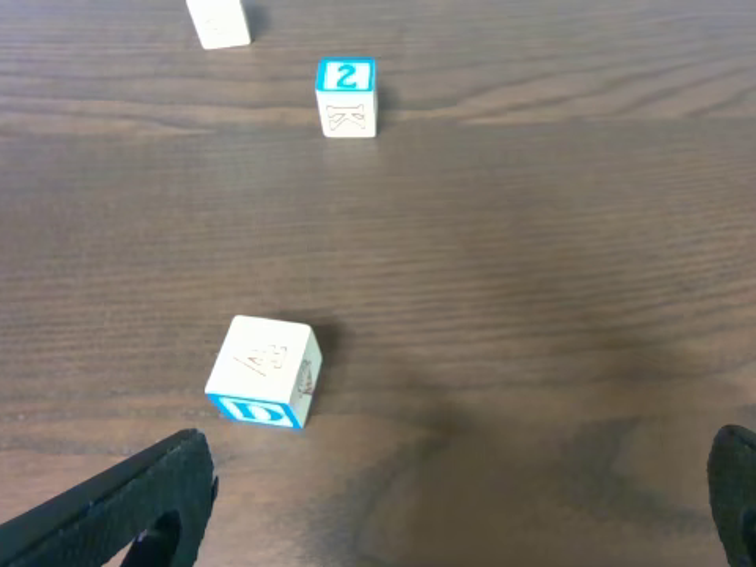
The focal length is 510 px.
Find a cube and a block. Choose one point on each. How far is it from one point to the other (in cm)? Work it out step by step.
Cube: at (216, 33), depth ≈ 32.0 cm
Block: at (262, 380), depth ≈ 17.5 cm
Difference in the image plane ≈ 20.8 cm
Depth difference = 32.0 − 17.5 = 14.5 cm
Distance = √(difference in the image plane² + depth difference²) = √(20.8² + 14.5²) = 25.4 cm
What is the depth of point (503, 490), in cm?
18.8
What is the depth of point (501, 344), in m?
0.22
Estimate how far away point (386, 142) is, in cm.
28.7
